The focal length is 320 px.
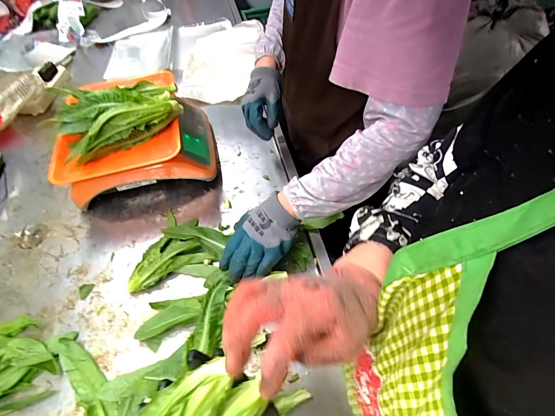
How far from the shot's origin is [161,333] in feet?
1.628

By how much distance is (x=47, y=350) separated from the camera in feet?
1.612

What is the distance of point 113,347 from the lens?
19.57 inches

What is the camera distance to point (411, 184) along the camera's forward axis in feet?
1.229

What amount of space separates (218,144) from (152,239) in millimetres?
276

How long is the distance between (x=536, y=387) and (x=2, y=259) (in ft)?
2.568

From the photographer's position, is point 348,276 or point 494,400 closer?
point 494,400

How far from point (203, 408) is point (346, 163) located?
0.343m

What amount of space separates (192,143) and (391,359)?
0.553m

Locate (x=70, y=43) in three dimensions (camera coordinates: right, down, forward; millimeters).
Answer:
(-648, -514, 989)

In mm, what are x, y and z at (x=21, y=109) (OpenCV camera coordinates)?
(-671, -258, 828)

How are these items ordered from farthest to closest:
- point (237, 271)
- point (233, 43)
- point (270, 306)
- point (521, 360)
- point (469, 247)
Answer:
point (233, 43) > point (237, 271) > point (270, 306) > point (469, 247) > point (521, 360)

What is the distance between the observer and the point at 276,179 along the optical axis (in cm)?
67.4

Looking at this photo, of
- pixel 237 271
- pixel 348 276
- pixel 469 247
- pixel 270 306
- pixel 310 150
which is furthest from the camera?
pixel 310 150

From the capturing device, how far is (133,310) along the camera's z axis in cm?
52.9

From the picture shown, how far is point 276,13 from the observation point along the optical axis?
2.115ft

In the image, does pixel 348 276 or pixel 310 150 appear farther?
pixel 310 150

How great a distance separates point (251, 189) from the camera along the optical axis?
66.4 cm

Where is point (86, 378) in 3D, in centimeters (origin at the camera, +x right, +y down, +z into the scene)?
(-28.5, 25.5, 47.2)

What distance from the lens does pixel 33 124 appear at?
0.837 m

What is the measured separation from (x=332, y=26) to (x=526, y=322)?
453 mm

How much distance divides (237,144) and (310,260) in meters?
0.340

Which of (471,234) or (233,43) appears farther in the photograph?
(233,43)
